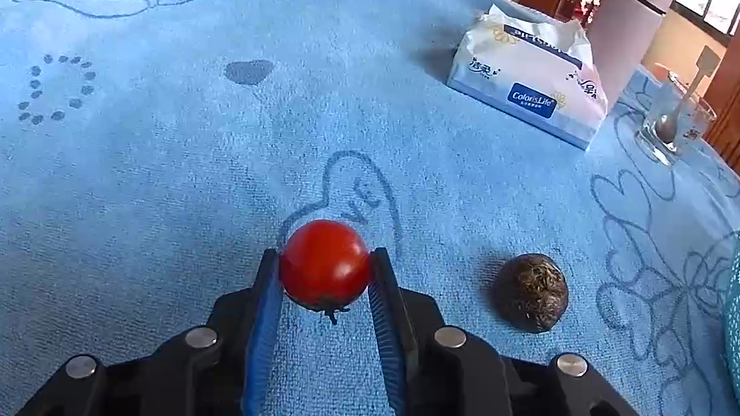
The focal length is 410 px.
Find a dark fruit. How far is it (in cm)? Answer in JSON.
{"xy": [532, 297], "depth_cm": 15.2}
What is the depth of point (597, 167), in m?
0.25
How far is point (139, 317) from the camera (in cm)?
13.2
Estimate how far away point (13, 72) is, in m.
0.19
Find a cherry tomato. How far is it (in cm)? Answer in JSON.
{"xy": [323, 268], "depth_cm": 10.8}
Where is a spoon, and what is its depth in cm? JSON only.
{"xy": [667, 125], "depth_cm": 29.6}
